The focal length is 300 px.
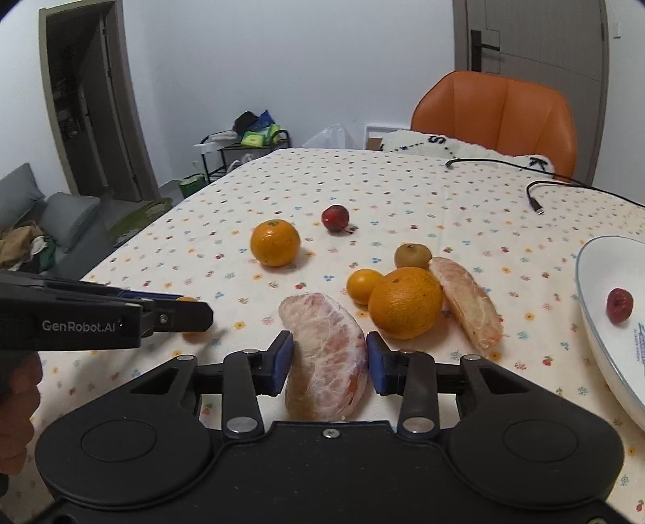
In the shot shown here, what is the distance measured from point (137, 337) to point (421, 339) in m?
0.153

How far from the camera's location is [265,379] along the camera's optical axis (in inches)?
3.62

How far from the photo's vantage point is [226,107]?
185.4 cm

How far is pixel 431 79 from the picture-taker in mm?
1320

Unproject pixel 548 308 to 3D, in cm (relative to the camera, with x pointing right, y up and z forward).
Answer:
(15.9, -3.1, 17.9)

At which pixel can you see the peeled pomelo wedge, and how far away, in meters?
[327,355], 0.128 meters

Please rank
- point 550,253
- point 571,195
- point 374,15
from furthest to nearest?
1. point 374,15
2. point 571,195
3. point 550,253

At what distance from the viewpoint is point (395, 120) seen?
5.064 ft

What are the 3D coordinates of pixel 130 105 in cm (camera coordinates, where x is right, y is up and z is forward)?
(-171.1, 136.4, 186.1)

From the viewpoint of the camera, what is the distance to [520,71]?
107.4cm

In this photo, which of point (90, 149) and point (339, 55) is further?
point (90, 149)

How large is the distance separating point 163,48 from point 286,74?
48.57 inches

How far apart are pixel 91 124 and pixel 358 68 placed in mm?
2805

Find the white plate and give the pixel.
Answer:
[597,323]

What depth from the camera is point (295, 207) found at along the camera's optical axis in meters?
0.328

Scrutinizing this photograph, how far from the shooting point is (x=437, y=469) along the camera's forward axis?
1.70 inches

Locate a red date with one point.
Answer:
(620, 305)

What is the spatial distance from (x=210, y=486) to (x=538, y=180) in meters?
0.511

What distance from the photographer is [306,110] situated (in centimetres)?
169.3

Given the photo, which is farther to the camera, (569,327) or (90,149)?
(90,149)
